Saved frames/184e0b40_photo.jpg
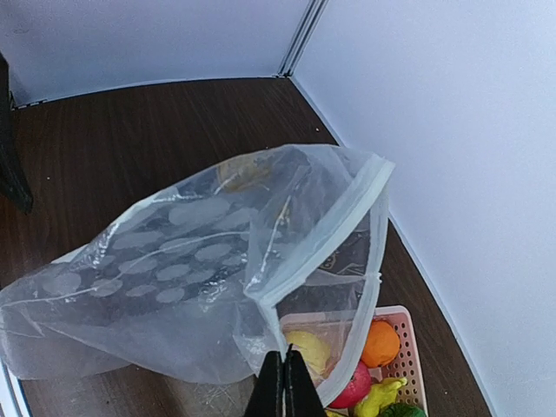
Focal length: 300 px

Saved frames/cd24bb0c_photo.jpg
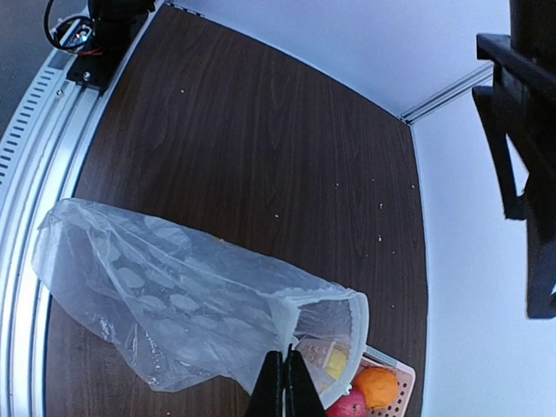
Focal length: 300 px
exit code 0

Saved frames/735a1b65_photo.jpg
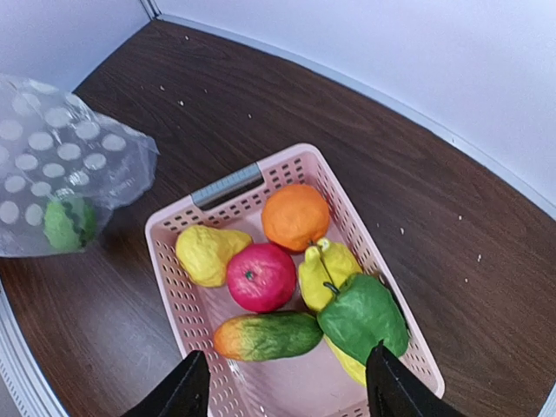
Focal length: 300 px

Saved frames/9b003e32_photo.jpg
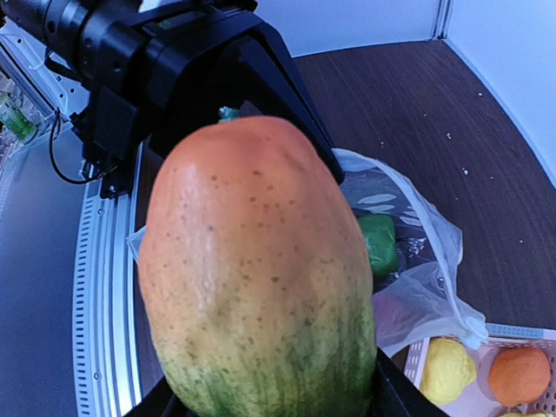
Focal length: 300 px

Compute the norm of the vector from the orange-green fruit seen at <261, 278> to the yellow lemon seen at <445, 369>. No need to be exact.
279 mm
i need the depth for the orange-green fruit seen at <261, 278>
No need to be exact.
52 mm
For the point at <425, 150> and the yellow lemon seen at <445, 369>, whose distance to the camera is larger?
the point at <425, 150>
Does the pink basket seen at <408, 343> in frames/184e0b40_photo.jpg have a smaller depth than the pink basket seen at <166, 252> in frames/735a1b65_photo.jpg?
no
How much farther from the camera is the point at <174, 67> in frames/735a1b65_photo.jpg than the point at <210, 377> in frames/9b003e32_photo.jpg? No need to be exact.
475 mm
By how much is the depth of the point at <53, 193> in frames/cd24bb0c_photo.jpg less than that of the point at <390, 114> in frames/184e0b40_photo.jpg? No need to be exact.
283 mm
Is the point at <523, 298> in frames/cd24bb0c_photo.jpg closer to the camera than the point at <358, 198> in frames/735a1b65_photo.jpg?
no
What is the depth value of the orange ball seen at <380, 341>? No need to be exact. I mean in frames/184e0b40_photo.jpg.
363 mm
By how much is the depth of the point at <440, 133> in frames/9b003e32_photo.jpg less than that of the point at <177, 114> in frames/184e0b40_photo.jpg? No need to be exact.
111 mm
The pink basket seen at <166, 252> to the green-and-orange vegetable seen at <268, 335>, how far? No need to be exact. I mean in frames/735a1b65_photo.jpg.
148 mm
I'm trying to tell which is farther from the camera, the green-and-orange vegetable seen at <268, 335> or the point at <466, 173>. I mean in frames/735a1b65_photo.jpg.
the point at <466, 173>
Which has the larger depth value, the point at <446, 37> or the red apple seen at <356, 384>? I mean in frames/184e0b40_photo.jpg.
the point at <446, 37>
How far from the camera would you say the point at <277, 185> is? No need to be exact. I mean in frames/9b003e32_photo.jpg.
57 mm
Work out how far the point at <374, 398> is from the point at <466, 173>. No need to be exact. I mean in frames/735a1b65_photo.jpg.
379 mm
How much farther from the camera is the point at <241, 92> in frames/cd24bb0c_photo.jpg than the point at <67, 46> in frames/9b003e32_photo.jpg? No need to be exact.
392 mm
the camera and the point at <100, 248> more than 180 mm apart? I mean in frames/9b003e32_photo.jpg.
yes
